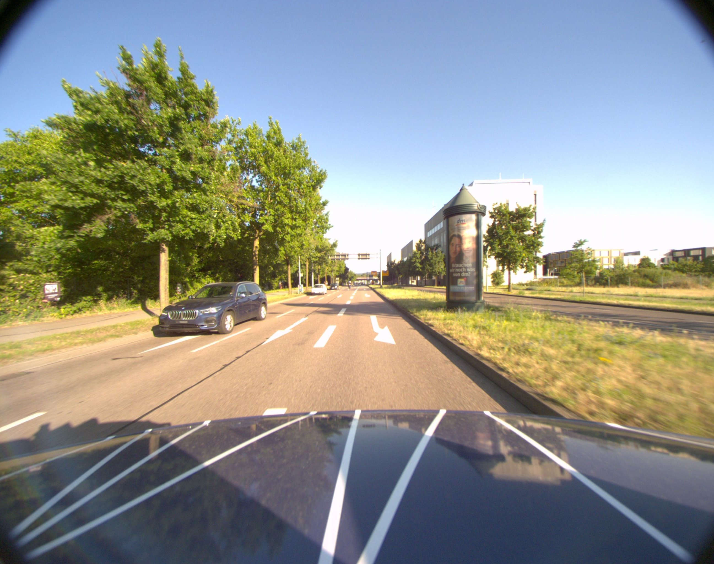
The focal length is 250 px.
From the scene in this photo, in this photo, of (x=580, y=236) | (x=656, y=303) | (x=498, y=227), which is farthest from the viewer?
(x=498, y=227)

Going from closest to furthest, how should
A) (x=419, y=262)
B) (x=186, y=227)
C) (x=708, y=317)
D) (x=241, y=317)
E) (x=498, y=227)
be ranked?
1. (x=241, y=317)
2. (x=186, y=227)
3. (x=708, y=317)
4. (x=498, y=227)
5. (x=419, y=262)

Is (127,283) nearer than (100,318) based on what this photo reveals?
No

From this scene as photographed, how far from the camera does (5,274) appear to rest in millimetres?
9709

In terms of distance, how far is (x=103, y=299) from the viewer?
1461 cm

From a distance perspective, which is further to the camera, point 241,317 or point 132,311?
point 132,311

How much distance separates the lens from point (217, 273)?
87.0 feet

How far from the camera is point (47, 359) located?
603cm

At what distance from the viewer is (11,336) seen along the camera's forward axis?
8.47m

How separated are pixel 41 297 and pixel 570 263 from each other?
106 ft

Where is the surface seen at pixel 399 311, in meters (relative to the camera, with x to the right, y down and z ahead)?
(2.12, 1.35, 12.83)

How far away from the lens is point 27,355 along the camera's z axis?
20.5ft

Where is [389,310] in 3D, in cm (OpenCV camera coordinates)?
(175, 143, 1397)

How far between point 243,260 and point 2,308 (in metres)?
20.4

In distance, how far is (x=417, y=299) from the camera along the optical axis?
17.0m

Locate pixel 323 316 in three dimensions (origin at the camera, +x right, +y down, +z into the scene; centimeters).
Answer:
(-175, 158, 1271)

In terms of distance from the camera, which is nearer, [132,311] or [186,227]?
[186,227]

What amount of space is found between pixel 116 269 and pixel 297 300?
44.5ft

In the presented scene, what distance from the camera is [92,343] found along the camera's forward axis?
736 centimetres

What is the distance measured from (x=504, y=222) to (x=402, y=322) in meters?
25.1

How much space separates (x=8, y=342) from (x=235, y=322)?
6.65 meters

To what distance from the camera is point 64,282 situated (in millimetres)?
11560

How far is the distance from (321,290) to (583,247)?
25.6 m
